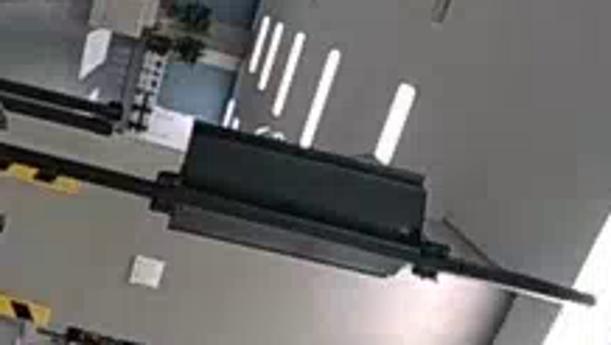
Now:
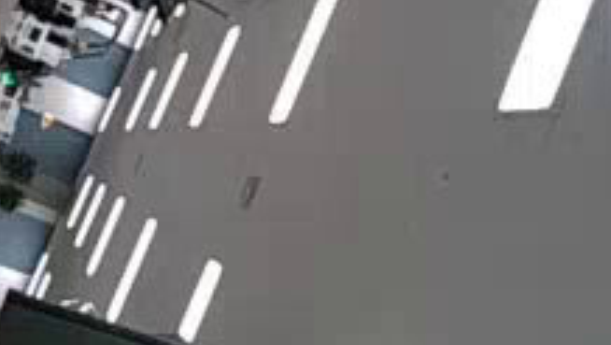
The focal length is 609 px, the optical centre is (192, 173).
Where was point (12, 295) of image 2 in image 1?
[200, 126]
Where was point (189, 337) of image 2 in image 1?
[385, 159]
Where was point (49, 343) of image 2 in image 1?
[240, 168]
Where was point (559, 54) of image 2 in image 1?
out of view
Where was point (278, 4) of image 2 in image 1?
out of view
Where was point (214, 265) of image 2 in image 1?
[406, 88]
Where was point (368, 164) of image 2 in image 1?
out of view
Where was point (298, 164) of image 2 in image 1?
out of view
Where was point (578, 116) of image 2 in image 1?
out of view
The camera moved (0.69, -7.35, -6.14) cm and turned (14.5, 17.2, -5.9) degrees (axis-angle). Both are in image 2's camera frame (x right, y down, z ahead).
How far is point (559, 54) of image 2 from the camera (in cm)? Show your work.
Match in image 1: out of view, so can't triangulate
Estimated depth: about 230.3 cm
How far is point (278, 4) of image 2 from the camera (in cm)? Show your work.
Match in image 1: out of view, so can't triangulate
Estimated depth: about 579.5 cm
